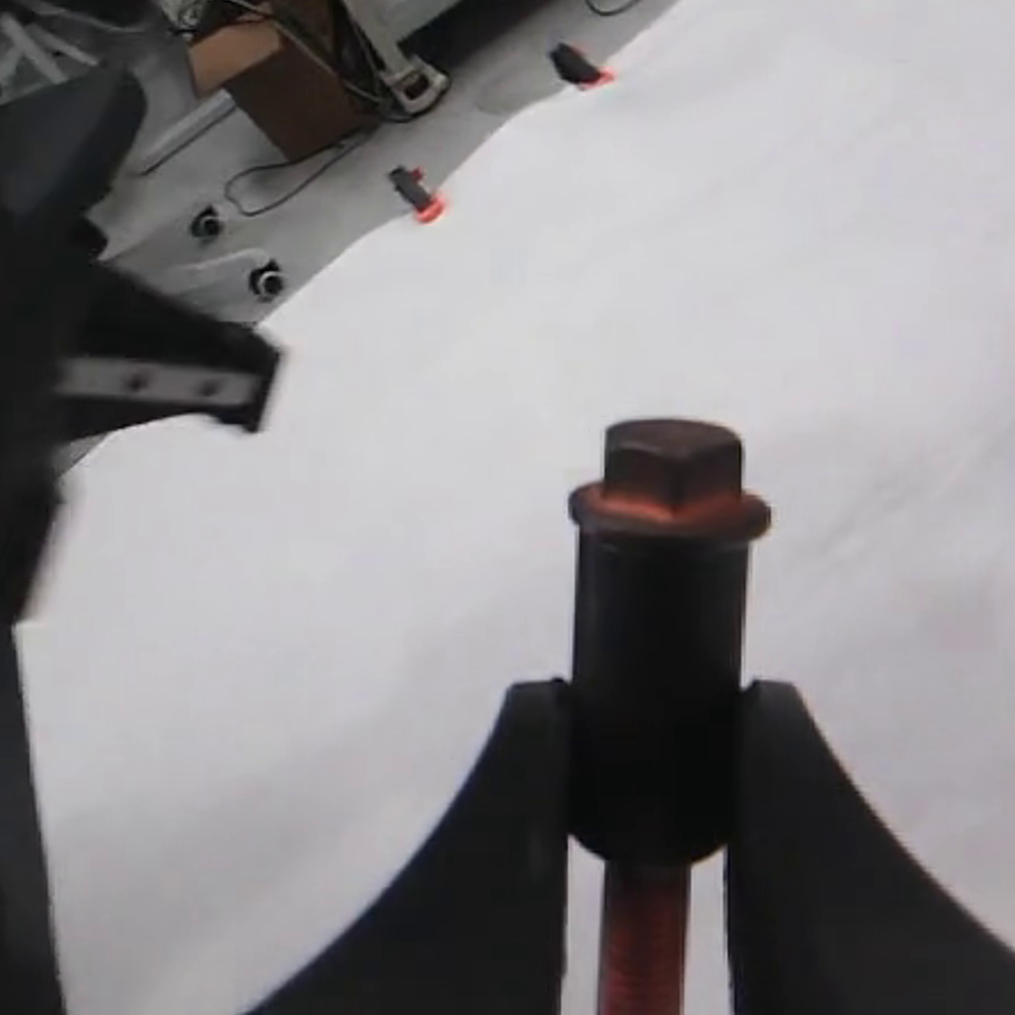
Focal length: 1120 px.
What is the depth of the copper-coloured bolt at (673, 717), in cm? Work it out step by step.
Real span ~ 1.5 cm
Opposite edges: (575, 717), (731, 717)
Span in pixels = 731 - 575 = 156 px
Distance from the camera = focal length * real span / span in pixels = 1120 * 1.5 / 156 = 10.8 cm
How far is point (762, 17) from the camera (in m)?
0.619
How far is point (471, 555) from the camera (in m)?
0.473
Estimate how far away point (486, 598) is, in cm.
45.4
